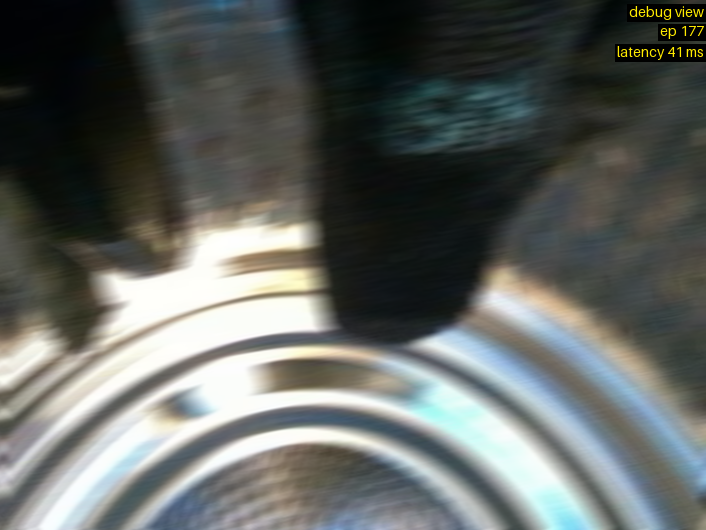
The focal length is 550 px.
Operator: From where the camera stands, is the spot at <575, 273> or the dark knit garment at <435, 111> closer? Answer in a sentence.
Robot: The nearer one is the dark knit garment at <435, 111>.
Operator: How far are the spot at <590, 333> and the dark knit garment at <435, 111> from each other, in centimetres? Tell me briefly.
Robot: Around 37.9 cm, point to point.
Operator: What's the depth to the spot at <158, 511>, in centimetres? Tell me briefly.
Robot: Roughly 41.3 cm from the viewpoint.
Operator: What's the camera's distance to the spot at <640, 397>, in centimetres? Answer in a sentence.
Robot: The camera is 38.4 cm from the spot at <640, 397>.
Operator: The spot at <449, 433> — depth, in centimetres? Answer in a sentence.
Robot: The depth is 43.9 cm.
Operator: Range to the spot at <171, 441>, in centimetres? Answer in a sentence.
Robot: The camera is 43.2 cm from the spot at <171, 441>.
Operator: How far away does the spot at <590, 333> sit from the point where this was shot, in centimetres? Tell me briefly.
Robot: Maybe 38.9 cm.
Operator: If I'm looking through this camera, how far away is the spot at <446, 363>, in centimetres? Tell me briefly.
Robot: Close to 43.1 cm.
